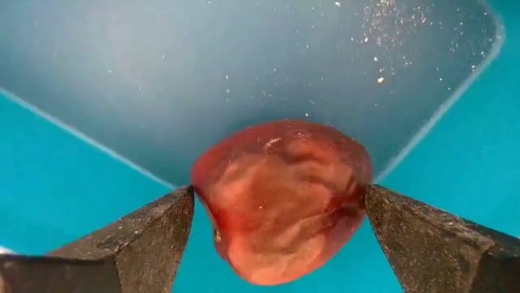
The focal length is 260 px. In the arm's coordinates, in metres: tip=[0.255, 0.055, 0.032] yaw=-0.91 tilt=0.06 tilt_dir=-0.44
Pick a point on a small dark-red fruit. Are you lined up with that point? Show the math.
Small dark-red fruit: pixel (279, 199)
Where the gripper would land: (286, 194)
Offset right in the image ≈ -0.004 m
Offset up in the image ≈ 0.007 m
Image right, in the arm's axes = (cos(yaw), sin(yaw)) = (cos(-0.91), sin(-0.91)) = (0.614, -0.790)
Image up, in the arm's axes = (-sin(yaw), cos(yaw)) = (0.790, 0.614)
Move = offset right × image right + offset up × image up = -0.004 × (0.614, -0.790) + 0.007 × (0.790, 0.614) = (0.003, 0.007) m
New position = tip + move = (0.255, 0.055) + (0.003, 0.007) = (0.258, 0.062) m
Distance to move = √(0.003² + 0.007²) = 0.008 m
Lined up (within 0.02 m)? 0.008 < 0.02, so yes
